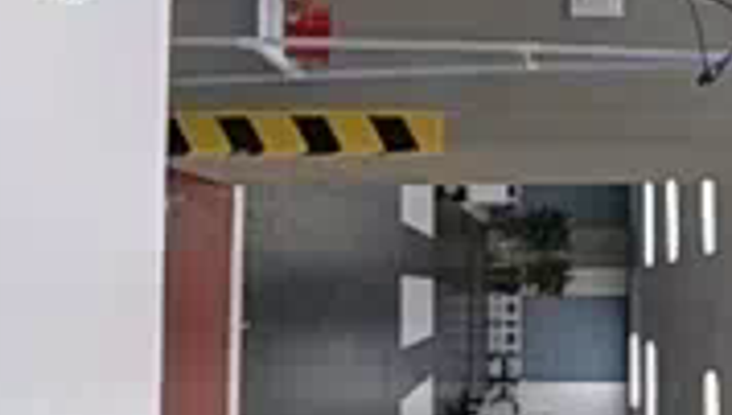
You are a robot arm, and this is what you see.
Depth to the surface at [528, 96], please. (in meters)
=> 2.063m
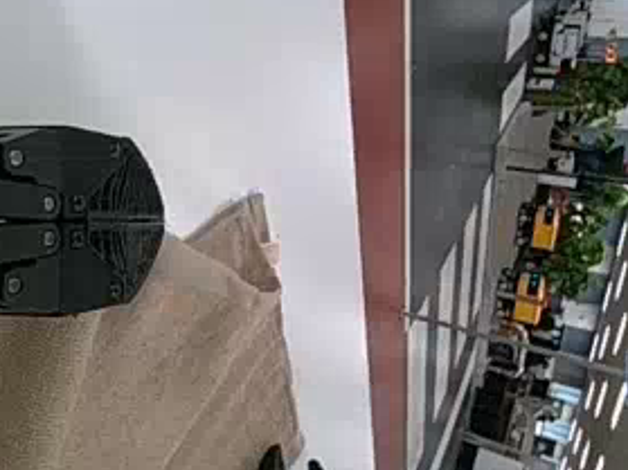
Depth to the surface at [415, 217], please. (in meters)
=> 3.767m
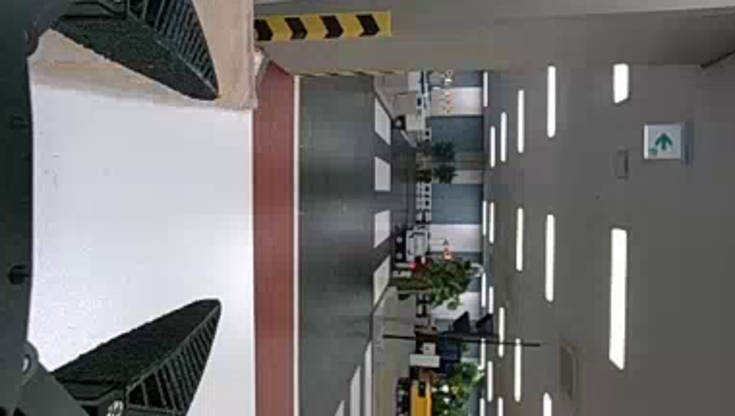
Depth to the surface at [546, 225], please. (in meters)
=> 6.510m
